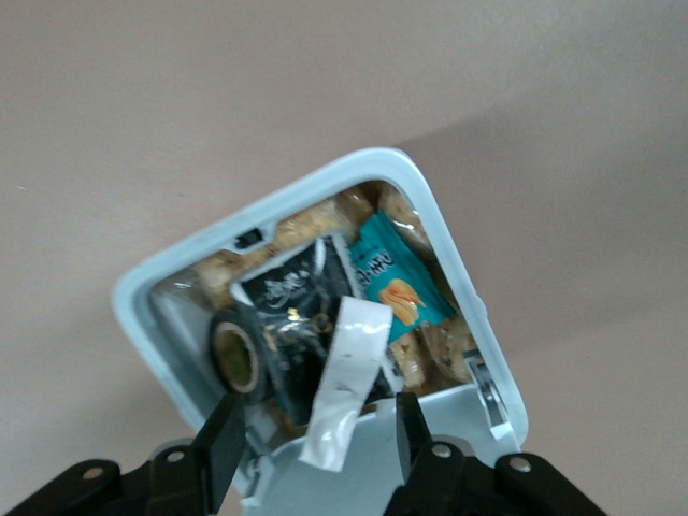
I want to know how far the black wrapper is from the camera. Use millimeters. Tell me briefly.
The black wrapper sits about 193 mm away.

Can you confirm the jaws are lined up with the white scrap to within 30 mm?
yes

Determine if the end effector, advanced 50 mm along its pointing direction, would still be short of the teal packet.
no

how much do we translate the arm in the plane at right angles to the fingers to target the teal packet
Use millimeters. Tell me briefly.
Shift it 32 mm to the right and 46 mm up.

